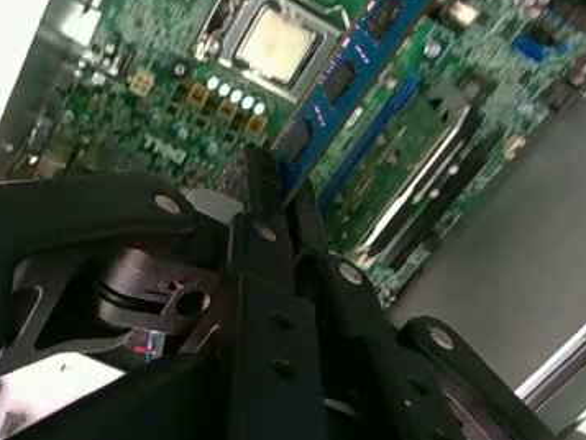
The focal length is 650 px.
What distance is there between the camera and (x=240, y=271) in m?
0.116

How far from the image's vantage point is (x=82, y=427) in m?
0.070

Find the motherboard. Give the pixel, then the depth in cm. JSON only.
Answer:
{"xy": [176, 46], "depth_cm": 34.6}

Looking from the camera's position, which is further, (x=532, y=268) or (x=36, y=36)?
(x=532, y=268)

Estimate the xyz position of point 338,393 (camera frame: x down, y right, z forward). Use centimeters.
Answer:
(2.8, 0.7, 10.6)

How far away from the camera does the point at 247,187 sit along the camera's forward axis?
0.149 m

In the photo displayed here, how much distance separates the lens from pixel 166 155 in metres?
0.376

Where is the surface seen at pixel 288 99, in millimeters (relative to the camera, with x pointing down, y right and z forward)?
(-66, -4, 363)

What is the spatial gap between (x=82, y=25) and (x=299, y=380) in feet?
0.986

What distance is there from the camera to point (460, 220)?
0.417 meters

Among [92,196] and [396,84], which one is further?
[396,84]

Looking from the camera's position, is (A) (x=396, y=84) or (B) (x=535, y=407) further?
(A) (x=396, y=84)

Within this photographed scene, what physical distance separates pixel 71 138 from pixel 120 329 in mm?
277

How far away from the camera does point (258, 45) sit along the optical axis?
1.130 ft

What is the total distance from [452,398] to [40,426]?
0.243 ft

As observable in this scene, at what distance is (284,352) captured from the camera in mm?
91

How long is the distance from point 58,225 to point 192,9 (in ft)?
0.882

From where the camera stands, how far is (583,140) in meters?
0.355
